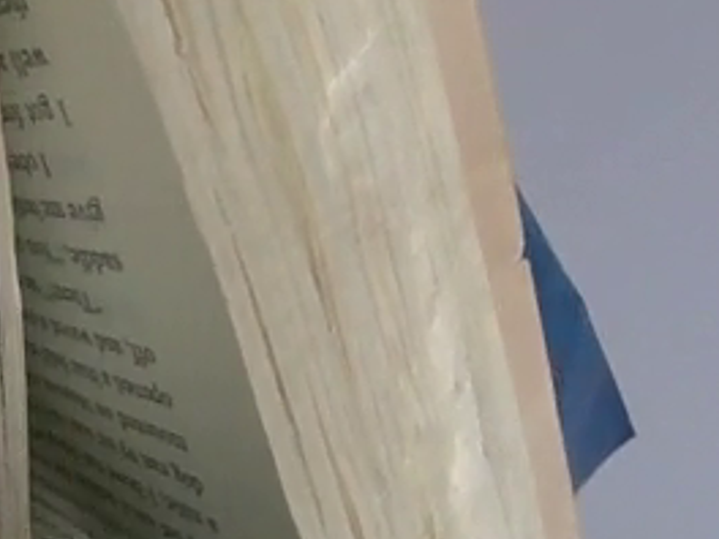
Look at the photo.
Query: Can you tell how far the point at (679, 436) is from the camera (cm)? No need to be exact. Number only.
Result: 81
Query: How much distance separates the camera from the point at (709, 349) (cm)? No need to be exact. Number only.
Result: 80
Query: So which is further, the point at (663, 333) or the point at (115, 132)?
Result: point at (663, 333)
Query: Could you estimate how far the point at (535, 183) is from the camera (cm)? No need to be exact. Number only.
Result: 79
Query: the depth at the point at (265, 455) (cm)? No need to be exact. Number only.
Result: 11
Query: Guess how far the point at (99, 232) is from the lens. Give it in cm. No need to be exact. Number only.
Result: 11
